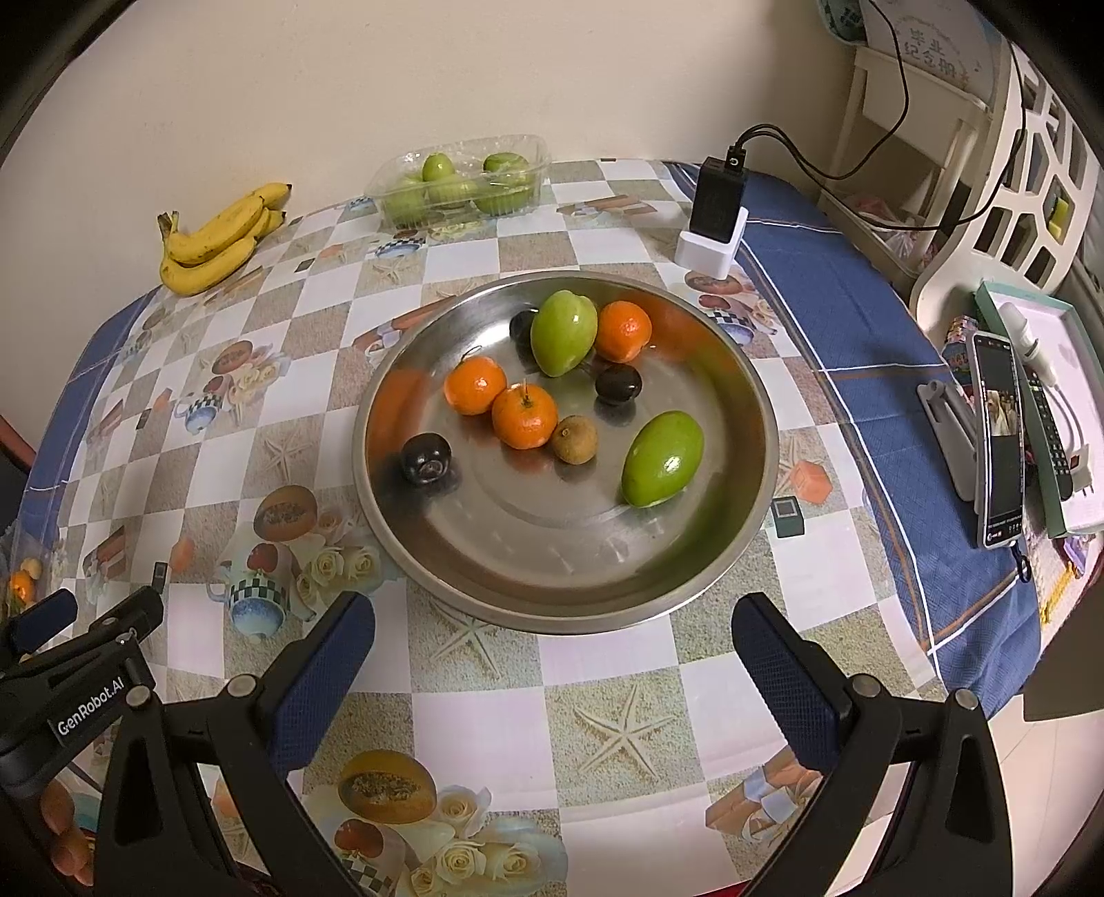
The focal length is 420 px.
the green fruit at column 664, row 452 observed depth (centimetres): 20.7
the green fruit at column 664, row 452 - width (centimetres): 3.6
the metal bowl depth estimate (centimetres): 22.4
